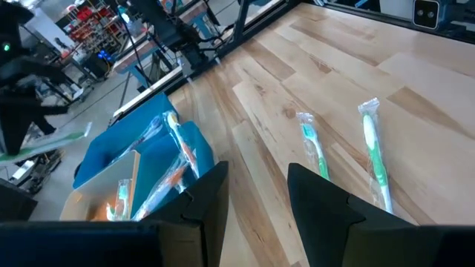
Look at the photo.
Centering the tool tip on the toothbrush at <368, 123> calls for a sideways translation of 16.3cm to the right.
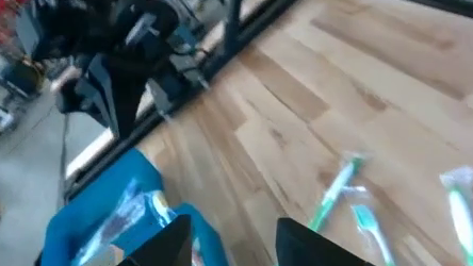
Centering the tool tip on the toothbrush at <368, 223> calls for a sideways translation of 15.6cm to the right.
